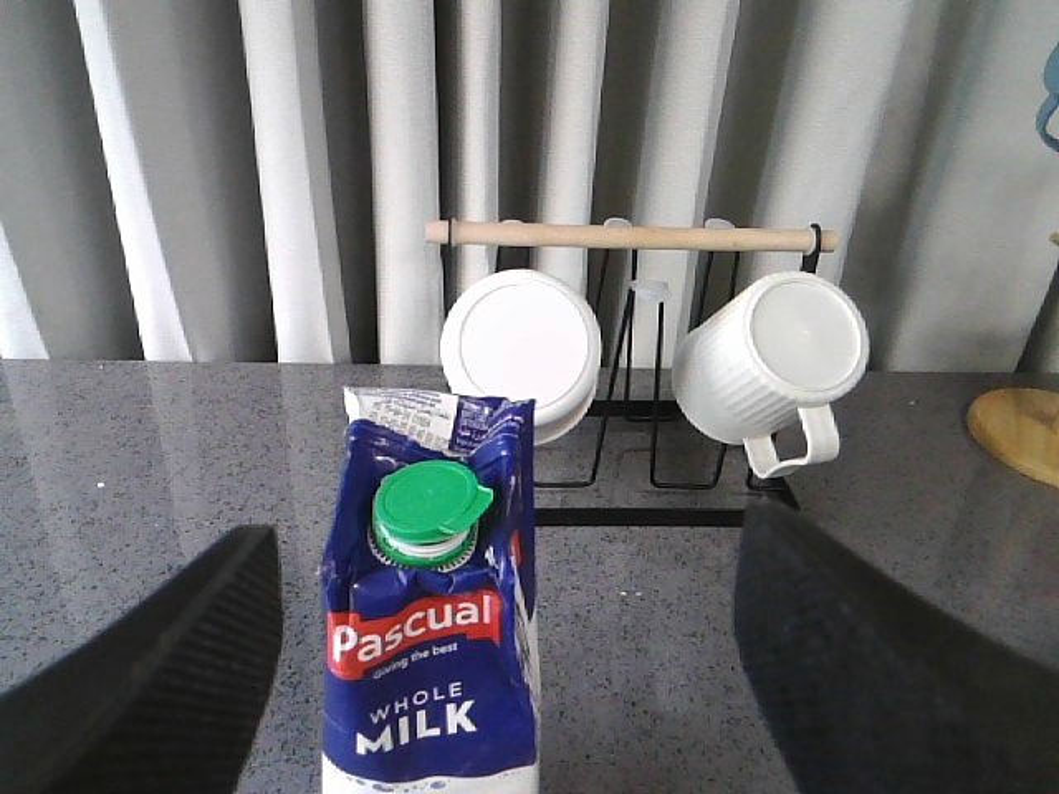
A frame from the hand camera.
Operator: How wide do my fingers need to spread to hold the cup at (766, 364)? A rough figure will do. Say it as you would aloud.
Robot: one hundred ten millimetres
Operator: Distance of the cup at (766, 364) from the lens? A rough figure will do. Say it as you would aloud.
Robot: four hundred twenty-three millimetres
